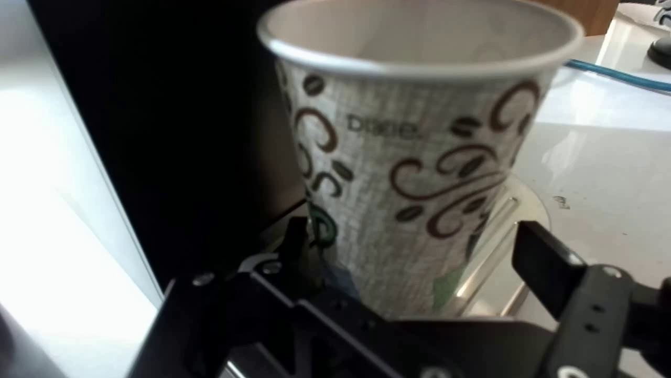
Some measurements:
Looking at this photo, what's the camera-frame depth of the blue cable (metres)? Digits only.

0.456

